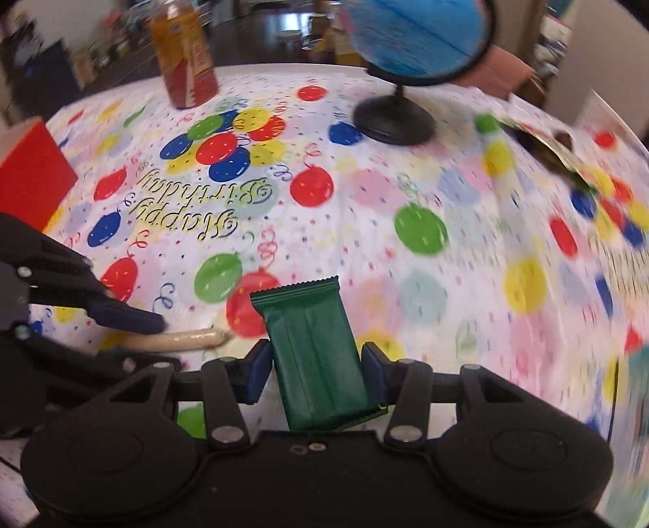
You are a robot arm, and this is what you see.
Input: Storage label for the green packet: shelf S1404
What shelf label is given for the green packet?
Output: The green packet should go on shelf S1404.
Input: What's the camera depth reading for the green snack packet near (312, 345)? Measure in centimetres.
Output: 14.7 centimetres
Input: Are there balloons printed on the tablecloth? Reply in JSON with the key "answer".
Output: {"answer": "yes"}
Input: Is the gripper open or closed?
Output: Partly open, around a packet
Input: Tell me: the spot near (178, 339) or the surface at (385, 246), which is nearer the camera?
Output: the spot near (178, 339)
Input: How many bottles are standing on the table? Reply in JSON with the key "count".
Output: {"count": 1}
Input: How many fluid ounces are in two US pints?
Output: 32 US fluid ounces
